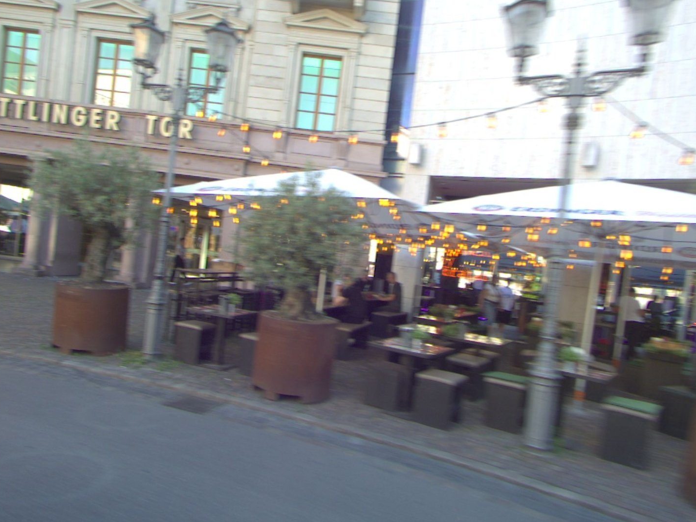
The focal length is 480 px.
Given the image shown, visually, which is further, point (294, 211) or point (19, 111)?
point (19, 111)

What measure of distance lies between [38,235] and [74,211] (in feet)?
31.2

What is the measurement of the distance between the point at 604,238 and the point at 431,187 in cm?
845

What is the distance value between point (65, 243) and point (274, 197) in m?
12.5

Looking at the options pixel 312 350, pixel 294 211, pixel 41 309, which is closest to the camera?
pixel 294 211

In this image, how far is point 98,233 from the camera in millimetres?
6465

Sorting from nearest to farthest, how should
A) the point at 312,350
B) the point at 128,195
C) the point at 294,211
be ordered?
1. the point at 294,211
2. the point at 312,350
3. the point at 128,195

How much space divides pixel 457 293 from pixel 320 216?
1543cm

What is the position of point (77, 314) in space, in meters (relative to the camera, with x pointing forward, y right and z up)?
(6.16, -3.53, -0.68)

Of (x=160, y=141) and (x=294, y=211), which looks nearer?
(x=294, y=211)

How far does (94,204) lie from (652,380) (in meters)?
8.67

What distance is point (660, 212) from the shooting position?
4826mm

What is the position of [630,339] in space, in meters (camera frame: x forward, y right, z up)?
(11.30, 6.52, -1.76)

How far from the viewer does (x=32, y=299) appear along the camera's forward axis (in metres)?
10.0

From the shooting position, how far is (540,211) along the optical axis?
17.2ft

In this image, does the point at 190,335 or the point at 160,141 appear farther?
the point at 160,141

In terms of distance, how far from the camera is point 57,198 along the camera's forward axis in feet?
20.0

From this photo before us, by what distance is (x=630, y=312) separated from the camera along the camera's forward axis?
11345 mm

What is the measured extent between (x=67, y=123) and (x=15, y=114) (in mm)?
1516

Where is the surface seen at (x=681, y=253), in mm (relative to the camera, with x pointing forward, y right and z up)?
(7452, 5012, 104)

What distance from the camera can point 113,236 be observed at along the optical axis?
6.63m

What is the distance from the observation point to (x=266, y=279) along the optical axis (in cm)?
502

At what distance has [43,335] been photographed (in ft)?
23.1
